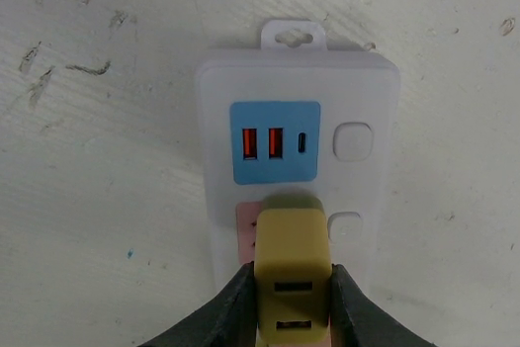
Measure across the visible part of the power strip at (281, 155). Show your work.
Actual size ≈ 7.2 cm
Edges: (203, 153), (387, 158)
Size in the image = √((387 − 203)² + (158 − 153)²) = 184 px
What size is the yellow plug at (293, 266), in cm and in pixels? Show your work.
Actual size ≈ 5.6 cm
Edges: (293, 196), (293, 343)
Size in the image = 343 − 196 = 147 px
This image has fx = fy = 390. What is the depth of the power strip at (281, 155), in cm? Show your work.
Distance from the camera = focal length × actual size / size in the image = 390 × 7.2 / 184 = 15.3 cm
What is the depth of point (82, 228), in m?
0.183
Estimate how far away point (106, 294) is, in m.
0.204
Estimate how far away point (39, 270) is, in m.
0.189
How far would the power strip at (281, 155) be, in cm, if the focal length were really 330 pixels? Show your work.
Distance from the camera = focal length × actual size / size in the image = 330 × 7.2 / 184 = 12.9 cm
